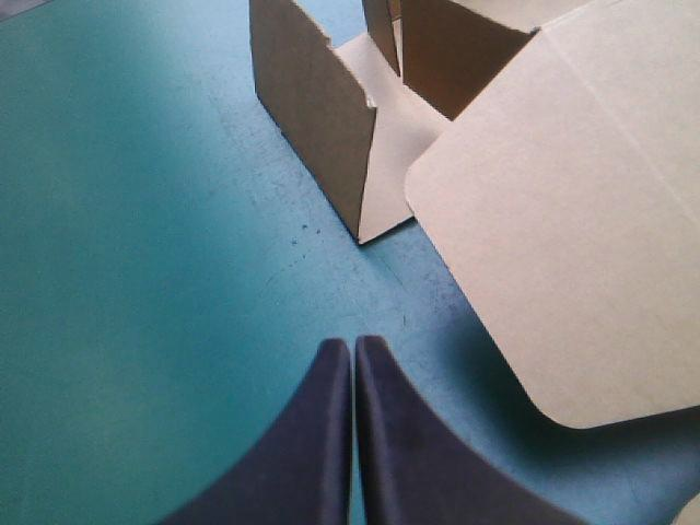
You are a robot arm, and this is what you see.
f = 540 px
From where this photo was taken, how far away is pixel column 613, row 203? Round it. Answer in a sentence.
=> Seen from the camera, pixel column 613, row 203 lies at a depth of 19 centimeters.
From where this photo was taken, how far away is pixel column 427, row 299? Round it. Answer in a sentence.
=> Seen from the camera, pixel column 427, row 299 lies at a depth of 31 centimeters.
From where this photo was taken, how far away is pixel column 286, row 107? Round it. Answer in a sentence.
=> Seen from the camera, pixel column 286, row 107 lies at a depth of 39 centimeters.
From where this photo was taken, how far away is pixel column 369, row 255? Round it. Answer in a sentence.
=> Seen from the camera, pixel column 369, row 255 lies at a depth of 33 centimeters.
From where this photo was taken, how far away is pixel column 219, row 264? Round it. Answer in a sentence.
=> Seen from the camera, pixel column 219, row 264 lies at a depth of 35 centimeters.
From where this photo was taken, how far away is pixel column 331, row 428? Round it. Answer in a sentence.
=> Seen from the camera, pixel column 331, row 428 lies at a depth of 8 centimeters.
